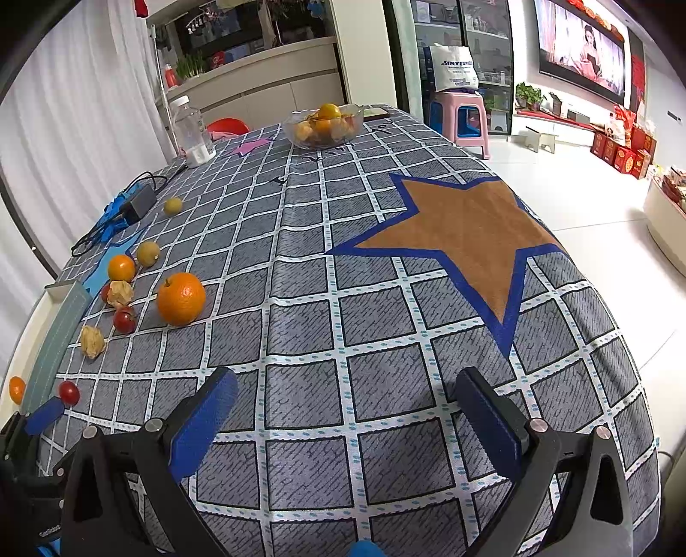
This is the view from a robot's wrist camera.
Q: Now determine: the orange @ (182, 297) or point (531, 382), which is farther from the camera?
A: The orange @ (182, 297)
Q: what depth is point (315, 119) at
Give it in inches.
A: Approx. 13.7 in
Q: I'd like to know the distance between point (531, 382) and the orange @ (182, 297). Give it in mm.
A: Approx. 204 mm
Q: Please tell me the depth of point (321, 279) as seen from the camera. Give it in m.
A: Approx. 0.168 m
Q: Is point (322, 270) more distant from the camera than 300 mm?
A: No
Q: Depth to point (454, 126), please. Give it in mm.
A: Approx. 1295 mm
